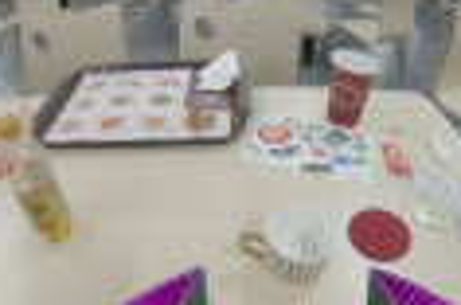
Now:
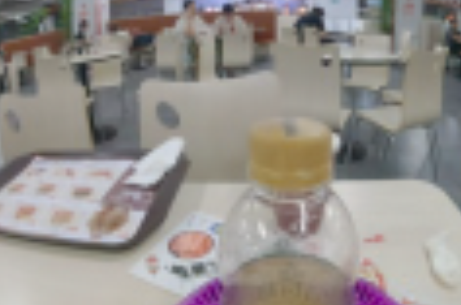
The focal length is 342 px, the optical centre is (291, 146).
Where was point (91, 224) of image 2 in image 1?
[187, 125]
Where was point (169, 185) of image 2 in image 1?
[242, 89]
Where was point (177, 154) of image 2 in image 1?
[237, 63]
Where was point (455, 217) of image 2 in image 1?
[441, 122]
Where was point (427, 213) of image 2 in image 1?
[424, 117]
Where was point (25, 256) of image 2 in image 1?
[134, 160]
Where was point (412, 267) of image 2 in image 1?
[421, 151]
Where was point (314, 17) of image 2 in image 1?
out of view
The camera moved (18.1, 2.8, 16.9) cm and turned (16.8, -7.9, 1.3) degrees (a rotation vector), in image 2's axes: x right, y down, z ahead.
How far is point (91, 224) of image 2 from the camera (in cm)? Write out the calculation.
In image 1: (187, 125)
Lens distortion: too large to triangulate
Depth by eye ≈ 40.9 cm
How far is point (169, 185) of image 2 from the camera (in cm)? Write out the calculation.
In image 1: (242, 89)
Lens distortion: too large to triangulate
Depth by eye ≈ 47.7 cm
